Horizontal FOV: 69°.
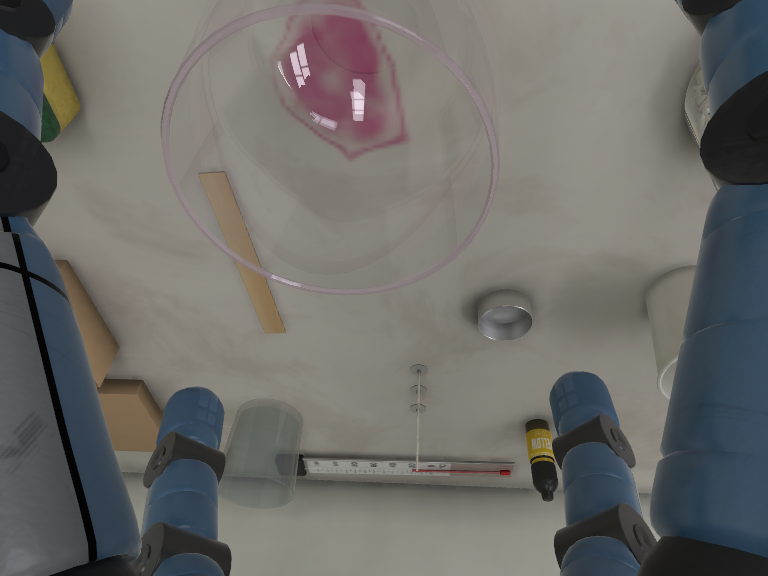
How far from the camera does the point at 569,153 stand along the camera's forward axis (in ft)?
1.015

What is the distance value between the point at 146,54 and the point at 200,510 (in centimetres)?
23.9

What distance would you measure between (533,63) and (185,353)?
350 millimetres

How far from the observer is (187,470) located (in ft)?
0.477

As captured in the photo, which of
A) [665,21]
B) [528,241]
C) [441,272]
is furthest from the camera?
[441,272]

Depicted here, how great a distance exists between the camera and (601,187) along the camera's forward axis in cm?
32.4

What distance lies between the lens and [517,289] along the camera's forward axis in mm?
389

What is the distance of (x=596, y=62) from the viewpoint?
27.2 centimetres

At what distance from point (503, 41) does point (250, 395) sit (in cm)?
37.0

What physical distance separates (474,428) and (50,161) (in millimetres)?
499

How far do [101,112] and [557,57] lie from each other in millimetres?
245

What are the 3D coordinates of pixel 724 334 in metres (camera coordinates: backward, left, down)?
(-0.051, -0.031, 0.004)

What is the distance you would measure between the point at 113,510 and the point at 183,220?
1.103ft

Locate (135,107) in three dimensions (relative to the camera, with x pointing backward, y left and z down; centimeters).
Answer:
(-30.4, 13.6, -9.9)

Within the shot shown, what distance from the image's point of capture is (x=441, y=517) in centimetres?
59.6

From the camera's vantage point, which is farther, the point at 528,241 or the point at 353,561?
the point at 353,561

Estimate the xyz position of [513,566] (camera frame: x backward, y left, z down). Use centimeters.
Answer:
(-55.9, -13.1, 28.1)

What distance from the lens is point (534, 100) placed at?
0.288 m

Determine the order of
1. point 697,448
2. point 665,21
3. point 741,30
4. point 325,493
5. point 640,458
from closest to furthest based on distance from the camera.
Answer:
point 697,448, point 741,30, point 665,21, point 640,458, point 325,493

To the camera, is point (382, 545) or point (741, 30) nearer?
point (741, 30)

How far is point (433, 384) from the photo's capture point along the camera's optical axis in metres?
0.478

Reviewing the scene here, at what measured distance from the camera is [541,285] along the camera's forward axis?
1.262 ft

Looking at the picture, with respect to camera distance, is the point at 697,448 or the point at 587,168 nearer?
the point at 697,448
